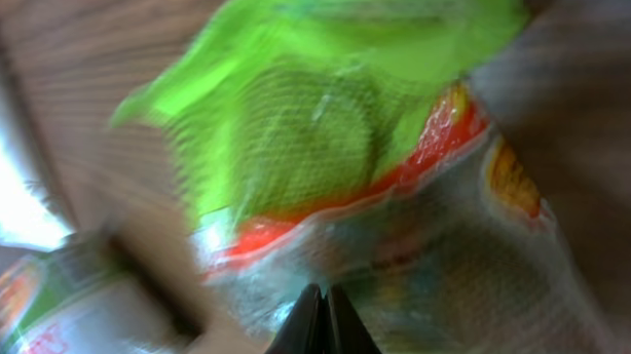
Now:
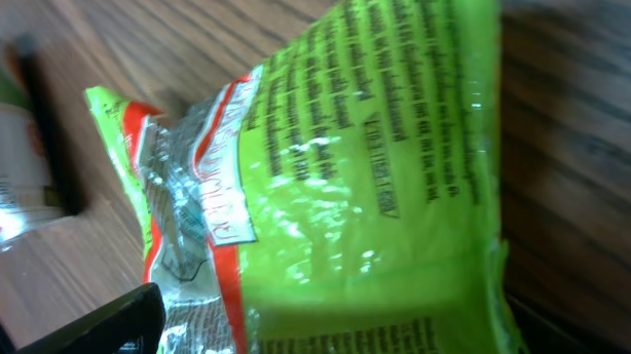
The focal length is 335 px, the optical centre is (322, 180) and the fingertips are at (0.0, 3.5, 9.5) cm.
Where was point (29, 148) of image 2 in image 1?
[146, 301]
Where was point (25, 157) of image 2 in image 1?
[149, 310]
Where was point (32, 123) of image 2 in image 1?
[138, 283]
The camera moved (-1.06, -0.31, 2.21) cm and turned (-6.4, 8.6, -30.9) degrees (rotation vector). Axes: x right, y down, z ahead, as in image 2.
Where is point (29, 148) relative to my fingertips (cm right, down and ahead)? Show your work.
Match in image 1: (146, 301)
Lens distortion: small, but the point shifts too little to triangulate reliably
Depth ≈ 18.4 cm
Right of the camera ≈ -16.4 cm
Down from the camera ≈ -1.8 cm
Offset = (right, down, depth) - fingertips = (-16.4, -1.8, 18.4) - (0.0, 3.5, 9.5) = (-16.4, -5.3, 8.9) cm
Between the fingers? no
